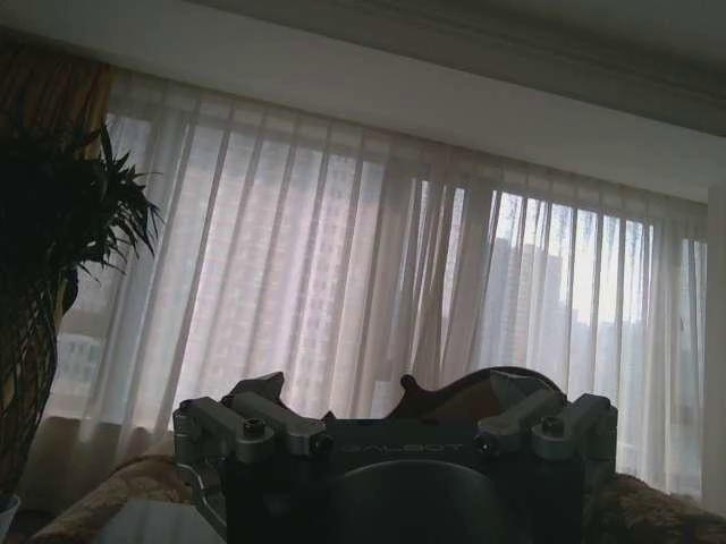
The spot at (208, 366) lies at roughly 92 in from the camera.
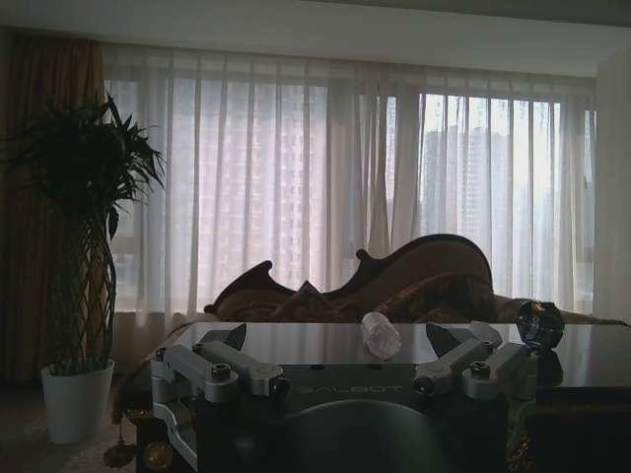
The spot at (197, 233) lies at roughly 108 in from the camera.
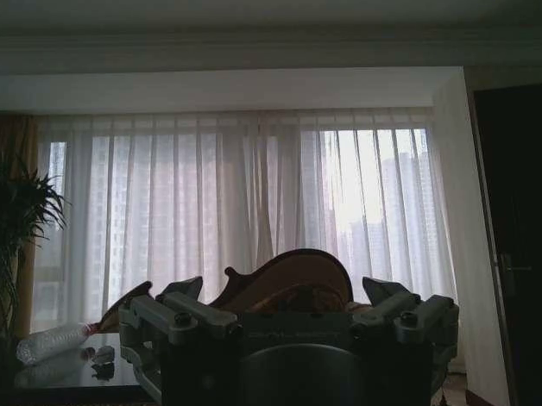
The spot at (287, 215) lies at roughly 115 in from the camera.
